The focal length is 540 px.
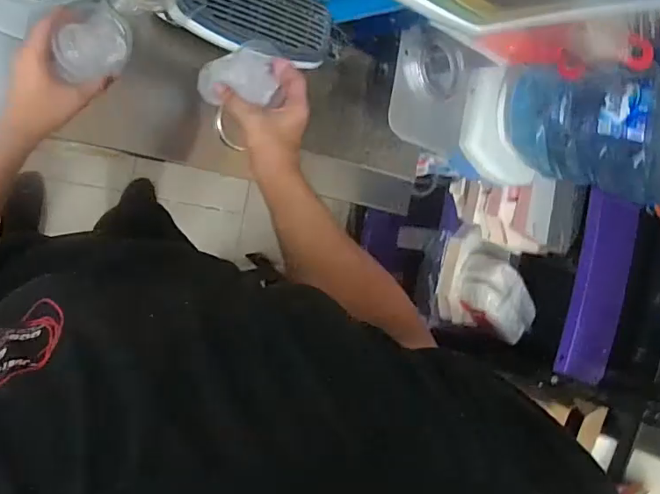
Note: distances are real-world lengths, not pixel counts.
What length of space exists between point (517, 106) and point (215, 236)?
3.418 feet

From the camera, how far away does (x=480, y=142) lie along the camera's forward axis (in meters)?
1.030

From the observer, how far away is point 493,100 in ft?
3.309

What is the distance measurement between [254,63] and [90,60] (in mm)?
211

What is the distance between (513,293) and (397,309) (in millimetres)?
972

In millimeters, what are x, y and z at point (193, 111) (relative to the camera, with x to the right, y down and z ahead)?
(-228, -233, 885)

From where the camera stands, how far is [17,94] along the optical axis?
0.472 m

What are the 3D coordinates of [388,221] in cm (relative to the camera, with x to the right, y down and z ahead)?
(17.9, -7.6, 166.1)

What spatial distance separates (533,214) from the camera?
4.355ft

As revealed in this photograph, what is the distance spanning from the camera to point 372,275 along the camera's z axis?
0.573 m

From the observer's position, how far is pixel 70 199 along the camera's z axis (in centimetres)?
141.8

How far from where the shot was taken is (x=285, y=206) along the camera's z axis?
60.7 centimetres

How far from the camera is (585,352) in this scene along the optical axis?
3.908 ft

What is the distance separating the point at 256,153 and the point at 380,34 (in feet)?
1.460

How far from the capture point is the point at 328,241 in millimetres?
586

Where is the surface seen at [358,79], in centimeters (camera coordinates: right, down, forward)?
(5.8, -29.7, 94.6)
